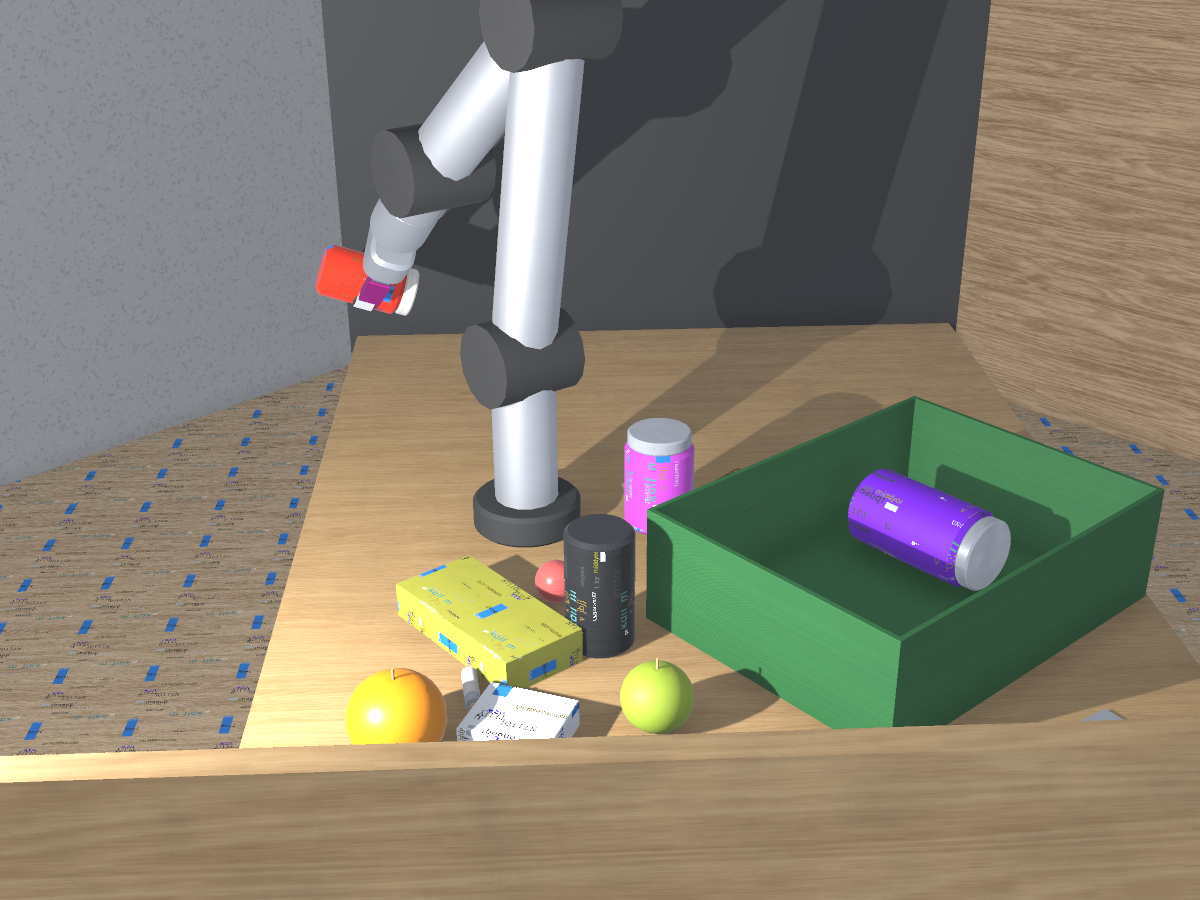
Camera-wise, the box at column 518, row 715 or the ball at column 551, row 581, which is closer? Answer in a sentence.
That's the box.
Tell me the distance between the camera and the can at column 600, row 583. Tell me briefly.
Roughly 132 cm.
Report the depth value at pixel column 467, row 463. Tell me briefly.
About 173 cm.
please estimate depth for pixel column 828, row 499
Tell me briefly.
Roughly 155 cm.
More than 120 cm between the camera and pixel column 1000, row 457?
Yes.
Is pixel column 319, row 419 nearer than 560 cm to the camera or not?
Yes.
